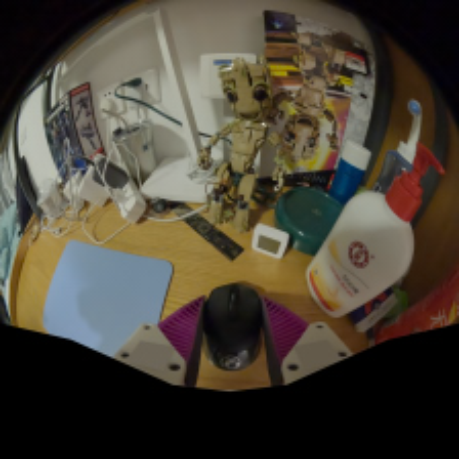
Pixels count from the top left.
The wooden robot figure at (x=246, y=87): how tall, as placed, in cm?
20.5
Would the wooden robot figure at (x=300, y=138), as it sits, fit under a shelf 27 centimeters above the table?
Yes.
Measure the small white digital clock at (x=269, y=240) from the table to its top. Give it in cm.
4.2
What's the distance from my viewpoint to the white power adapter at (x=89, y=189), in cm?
27.1
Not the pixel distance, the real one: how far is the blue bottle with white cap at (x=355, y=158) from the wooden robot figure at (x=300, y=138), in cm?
9.9
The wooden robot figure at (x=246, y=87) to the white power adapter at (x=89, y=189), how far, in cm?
33.6
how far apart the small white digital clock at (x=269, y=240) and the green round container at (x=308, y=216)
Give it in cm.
7.5
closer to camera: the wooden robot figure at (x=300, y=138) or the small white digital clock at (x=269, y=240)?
small white digital clock
